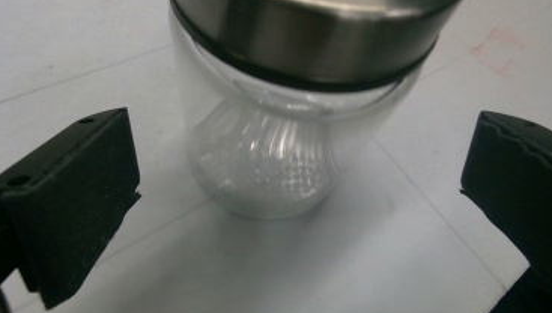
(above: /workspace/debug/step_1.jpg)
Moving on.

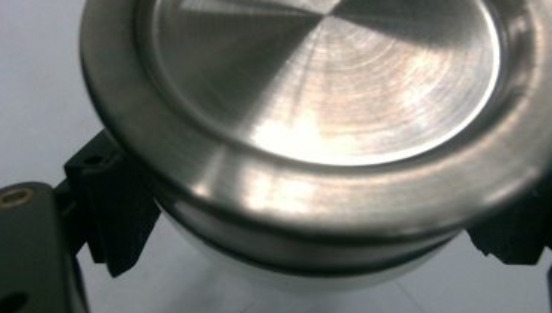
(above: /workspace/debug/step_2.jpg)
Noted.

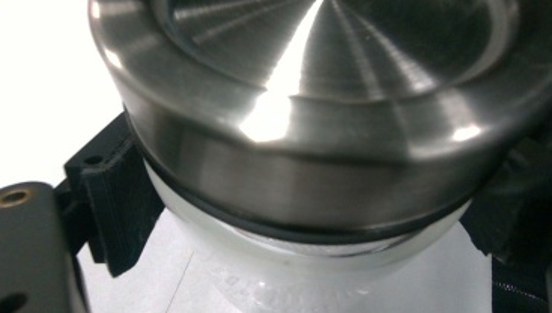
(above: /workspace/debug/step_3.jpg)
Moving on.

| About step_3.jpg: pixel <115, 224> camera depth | 3.0 in. |
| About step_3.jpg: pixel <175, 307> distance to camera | 8.2 in. |
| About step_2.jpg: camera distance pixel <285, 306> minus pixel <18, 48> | -2.3 in. |
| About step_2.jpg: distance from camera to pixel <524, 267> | 6.8 in. |
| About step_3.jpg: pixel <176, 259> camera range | 8.7 in. |
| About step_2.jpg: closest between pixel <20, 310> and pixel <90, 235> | Pixel <20, 310>. |
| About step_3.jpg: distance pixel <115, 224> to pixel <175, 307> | 6.1 in. |
